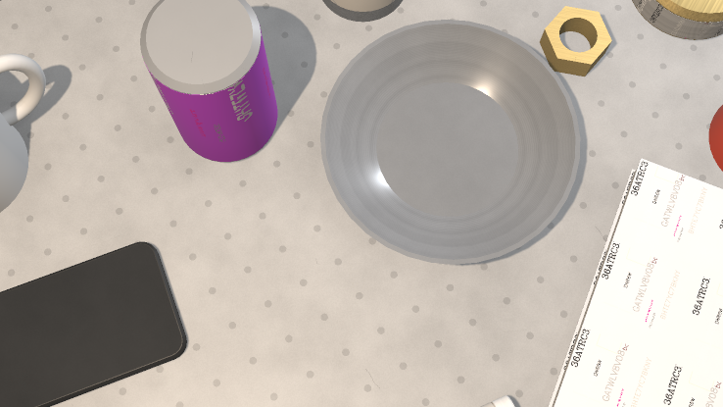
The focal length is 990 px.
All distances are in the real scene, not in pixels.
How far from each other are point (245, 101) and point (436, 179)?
143 millimetres

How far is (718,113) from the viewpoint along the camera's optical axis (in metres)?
0.638

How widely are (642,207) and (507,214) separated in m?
0.082

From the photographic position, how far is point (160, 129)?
648 millimetres

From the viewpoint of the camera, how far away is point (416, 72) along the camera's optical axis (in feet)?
2.135

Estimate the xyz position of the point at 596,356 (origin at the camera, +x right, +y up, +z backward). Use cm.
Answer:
(13.9, -9.0, -58.4)

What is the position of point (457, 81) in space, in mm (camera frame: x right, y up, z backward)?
(64, 80, -653)

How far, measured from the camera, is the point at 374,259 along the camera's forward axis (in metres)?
0.624

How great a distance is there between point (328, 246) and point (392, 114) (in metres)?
0.097

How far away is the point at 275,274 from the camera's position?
62.1cm

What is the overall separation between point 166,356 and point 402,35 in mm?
252

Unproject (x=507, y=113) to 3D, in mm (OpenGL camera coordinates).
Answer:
(96, 59, -647)

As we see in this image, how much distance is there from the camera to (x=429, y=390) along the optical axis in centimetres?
60.1

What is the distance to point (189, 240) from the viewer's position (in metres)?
0.627

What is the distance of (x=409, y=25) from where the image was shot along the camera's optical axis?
0.642 m

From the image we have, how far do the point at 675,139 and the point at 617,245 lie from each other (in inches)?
3.71

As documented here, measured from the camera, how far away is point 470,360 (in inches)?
23.86
